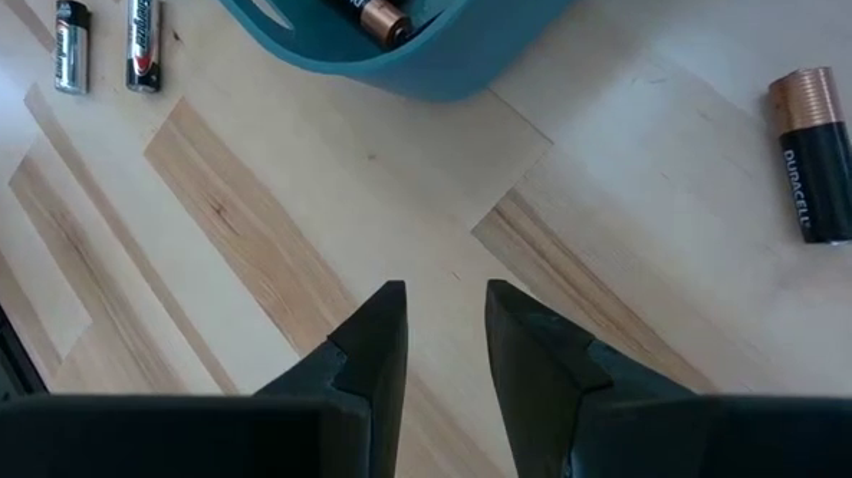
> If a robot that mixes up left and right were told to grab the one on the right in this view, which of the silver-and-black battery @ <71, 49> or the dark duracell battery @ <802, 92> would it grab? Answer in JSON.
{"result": "the silver-and-black battery"}
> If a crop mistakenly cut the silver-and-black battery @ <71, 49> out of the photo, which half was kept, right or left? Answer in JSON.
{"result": "right"}
